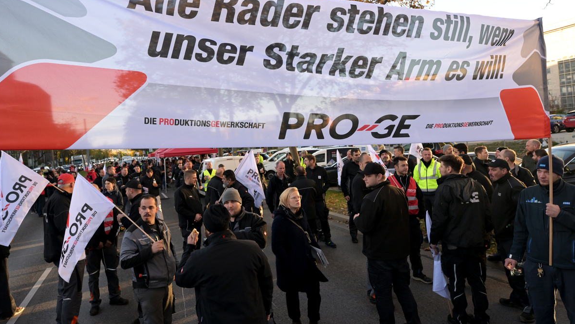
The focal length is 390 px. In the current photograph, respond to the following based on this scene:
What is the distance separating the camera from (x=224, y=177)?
7.33 meters

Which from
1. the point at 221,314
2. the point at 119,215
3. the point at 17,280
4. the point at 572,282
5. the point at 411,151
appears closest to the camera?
the point at 221,314

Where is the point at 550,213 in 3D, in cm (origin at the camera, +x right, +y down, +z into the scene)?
(232, 46, 373)

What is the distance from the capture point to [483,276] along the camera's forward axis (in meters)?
4.98

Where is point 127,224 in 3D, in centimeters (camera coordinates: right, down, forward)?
(-278, 109, 654)

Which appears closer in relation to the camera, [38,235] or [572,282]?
[572,282]

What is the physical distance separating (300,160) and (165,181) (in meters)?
11.8

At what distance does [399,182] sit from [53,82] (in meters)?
5.97

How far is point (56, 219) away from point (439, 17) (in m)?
4.99

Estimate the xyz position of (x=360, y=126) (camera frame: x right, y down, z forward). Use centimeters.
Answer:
(56, -28, 312)

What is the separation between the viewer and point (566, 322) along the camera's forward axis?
491 cm

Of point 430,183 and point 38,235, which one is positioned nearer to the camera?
point 430,183

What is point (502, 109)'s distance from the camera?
147 inches

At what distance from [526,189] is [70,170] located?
26.6m

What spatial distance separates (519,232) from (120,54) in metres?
4.23

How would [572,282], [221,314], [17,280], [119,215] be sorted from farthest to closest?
[17,280] → [119,215] → [572,282] → [221,314]

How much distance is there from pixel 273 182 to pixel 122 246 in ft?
16.7

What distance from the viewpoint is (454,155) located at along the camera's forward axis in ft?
16.2

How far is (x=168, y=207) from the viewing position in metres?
16.5

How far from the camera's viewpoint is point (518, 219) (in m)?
4.34

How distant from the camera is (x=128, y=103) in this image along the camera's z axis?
92.9 inches

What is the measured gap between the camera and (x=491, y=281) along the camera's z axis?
635 centimetres
